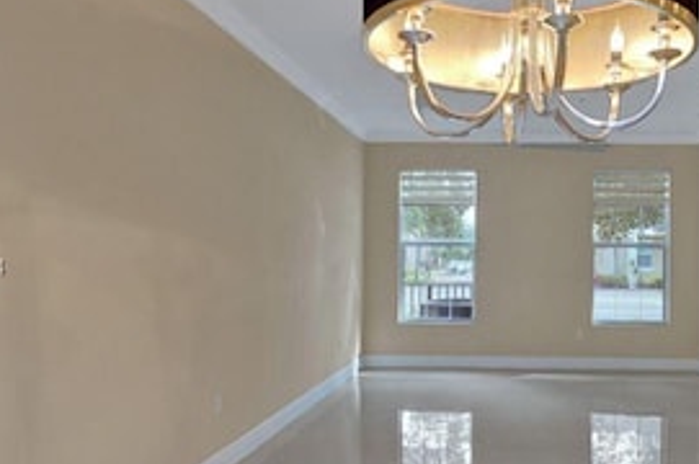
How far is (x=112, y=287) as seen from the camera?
351cm

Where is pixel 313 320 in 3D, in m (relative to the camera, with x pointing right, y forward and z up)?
(-0.26, 6.70, -0.76)

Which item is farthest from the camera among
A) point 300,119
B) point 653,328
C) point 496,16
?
point 653,328

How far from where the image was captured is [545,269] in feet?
27.9

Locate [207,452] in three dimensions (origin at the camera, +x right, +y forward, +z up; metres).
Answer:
(-0.75, 4.48, -1.22)

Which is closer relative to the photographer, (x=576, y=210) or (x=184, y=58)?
(x=184, y=58)

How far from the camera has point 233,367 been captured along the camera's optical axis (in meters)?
4.87

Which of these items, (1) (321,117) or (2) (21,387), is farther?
(1) (321,117)

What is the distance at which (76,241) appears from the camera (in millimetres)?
3247

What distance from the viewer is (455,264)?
8.80 metres

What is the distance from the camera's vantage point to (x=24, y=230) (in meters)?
2.94

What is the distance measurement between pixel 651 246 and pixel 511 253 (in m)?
1.60

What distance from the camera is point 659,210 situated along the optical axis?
836 cm

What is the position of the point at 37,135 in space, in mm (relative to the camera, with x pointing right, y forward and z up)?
(-1055, 3034, 330)

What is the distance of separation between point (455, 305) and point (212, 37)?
5.00 m

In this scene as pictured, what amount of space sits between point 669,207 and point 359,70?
14.1 feet

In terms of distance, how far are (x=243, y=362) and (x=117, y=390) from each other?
1552 millimetres

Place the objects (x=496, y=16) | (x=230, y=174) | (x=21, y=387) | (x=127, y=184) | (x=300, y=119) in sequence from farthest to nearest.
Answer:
1. (x=300, y=119)
2. (x=230, y=174)
3. (x=127, y=184)
4. (x=21, y=387)
5. (x=496, y=16)

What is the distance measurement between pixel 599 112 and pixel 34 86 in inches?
223

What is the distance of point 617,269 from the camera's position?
8.42 m

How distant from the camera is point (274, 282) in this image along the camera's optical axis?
223 inches

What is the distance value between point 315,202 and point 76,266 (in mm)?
3629
